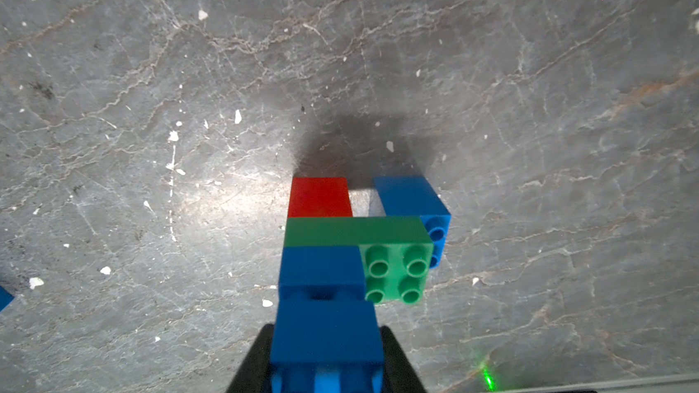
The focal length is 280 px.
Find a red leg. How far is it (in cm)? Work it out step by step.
Location: (320, 198)
Endpoints: (290, 197), (349, 197)
Apparent size = 349 − 290 = 59 px
True size ≈ 3.1 cm
Distance = focal length × true size / apparent size = 280 × 3.1 / 59 = 14.7 cm
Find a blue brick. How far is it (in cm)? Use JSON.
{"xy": [325, 351], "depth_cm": 7.4}
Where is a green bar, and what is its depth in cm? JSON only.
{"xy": [355, 231], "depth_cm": 11.8}
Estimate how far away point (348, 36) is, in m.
0.133
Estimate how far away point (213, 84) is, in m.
0.140
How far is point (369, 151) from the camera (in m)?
0.160
